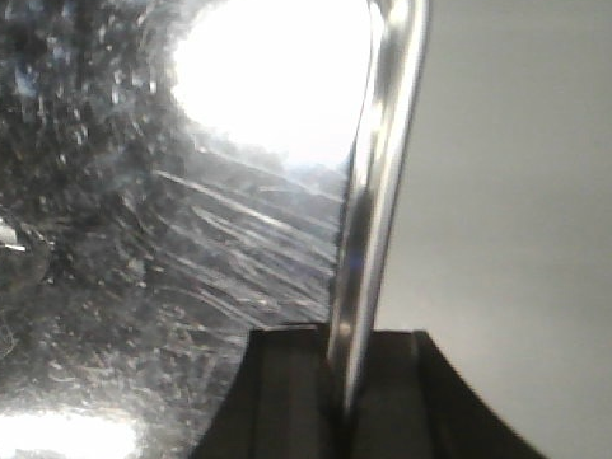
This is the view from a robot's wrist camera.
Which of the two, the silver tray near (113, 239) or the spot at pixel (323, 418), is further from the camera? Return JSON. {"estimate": "silver tray near (113, 239)"}
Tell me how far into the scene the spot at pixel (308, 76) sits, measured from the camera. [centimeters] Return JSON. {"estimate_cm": 16}
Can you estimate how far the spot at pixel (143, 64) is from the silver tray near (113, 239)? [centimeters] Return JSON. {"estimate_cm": 5}
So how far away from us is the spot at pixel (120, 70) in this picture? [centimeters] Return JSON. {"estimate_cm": 17}
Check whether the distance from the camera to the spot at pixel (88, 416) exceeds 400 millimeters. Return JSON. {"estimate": false}
